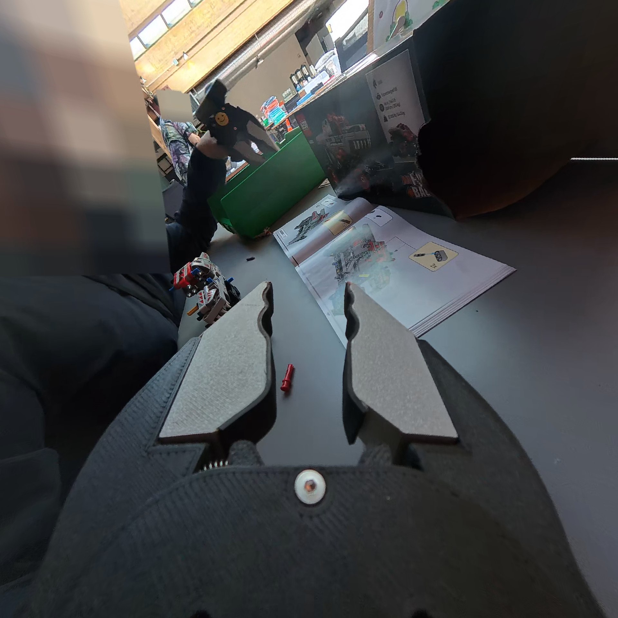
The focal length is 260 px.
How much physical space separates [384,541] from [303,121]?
44.2 cm

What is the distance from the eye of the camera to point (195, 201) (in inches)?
24.69

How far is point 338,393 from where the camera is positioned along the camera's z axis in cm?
18.8

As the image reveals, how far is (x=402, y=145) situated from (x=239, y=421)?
266 millimetres

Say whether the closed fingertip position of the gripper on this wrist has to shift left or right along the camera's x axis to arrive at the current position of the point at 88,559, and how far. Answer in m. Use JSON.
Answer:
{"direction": "left", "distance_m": 0.037}

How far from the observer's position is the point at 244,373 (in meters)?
0.079

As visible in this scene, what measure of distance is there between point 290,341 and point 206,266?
5.68 inches

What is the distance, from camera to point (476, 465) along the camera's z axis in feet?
0.187

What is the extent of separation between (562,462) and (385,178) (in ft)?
0.929

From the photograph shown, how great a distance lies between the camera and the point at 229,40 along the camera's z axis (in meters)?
4.734

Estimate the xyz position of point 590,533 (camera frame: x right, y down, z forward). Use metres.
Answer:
(0.100, 0.079, 0.092)

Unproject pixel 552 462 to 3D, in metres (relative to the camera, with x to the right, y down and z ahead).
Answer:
(0.102, 0.064, 0.108)

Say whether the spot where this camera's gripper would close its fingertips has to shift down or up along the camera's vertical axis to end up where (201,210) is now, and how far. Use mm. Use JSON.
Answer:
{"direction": "up", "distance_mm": 228}

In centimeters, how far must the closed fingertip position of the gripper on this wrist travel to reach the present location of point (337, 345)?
8.5

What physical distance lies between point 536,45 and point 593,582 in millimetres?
270

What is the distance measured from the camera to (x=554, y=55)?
0.163 metres

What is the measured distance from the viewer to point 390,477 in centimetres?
5.1

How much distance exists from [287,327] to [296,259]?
0.108 m

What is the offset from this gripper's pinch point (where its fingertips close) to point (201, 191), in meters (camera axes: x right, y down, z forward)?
(-0.253, -0.264, 0.460)

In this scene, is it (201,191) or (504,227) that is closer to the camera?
(504,227)

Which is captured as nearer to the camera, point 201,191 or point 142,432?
point 142,432

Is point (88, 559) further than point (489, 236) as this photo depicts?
No

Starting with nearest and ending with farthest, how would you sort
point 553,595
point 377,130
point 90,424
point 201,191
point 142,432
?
point 553,595 → point 142,432 → point 377,130 → point 90,424 → point 201,191

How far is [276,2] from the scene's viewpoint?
4.599m

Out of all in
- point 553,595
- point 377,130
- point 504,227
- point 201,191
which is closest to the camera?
point 553,595

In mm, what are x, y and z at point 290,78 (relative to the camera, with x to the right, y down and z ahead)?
(-349, -4430, 4981)

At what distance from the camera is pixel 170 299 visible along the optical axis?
1.579 ft
